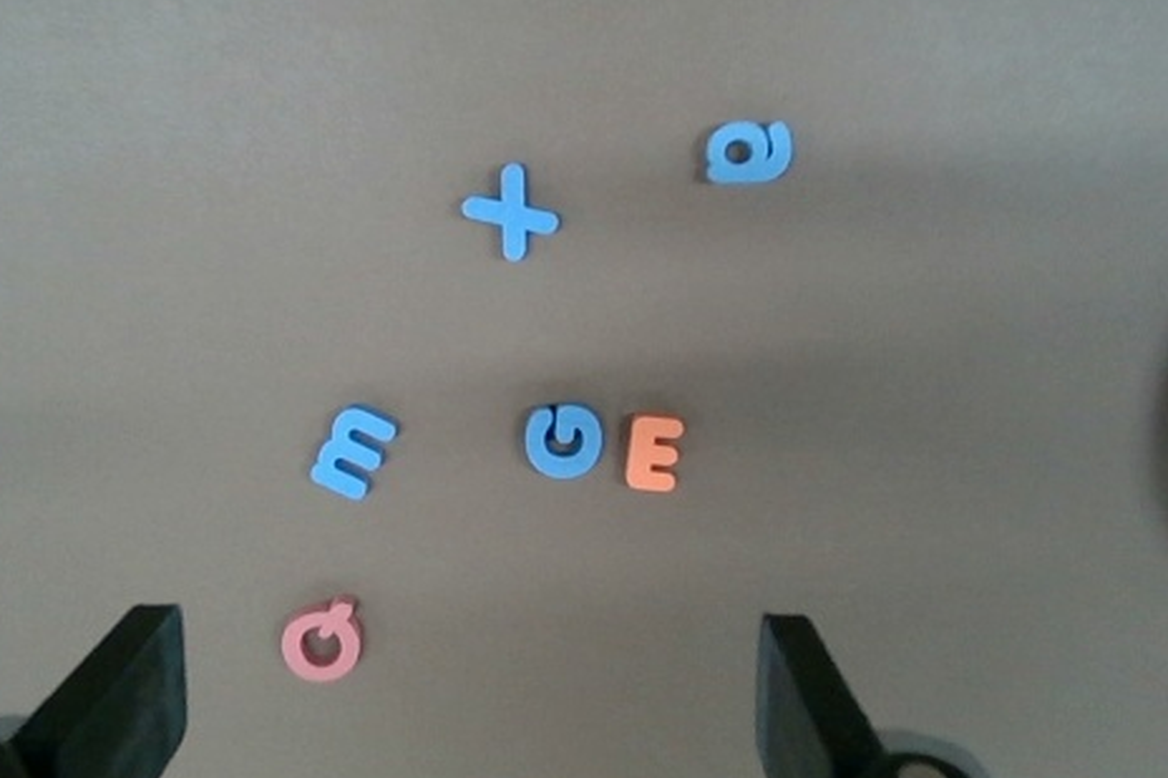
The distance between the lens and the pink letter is 422 mm.
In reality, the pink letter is 34 mm wide.
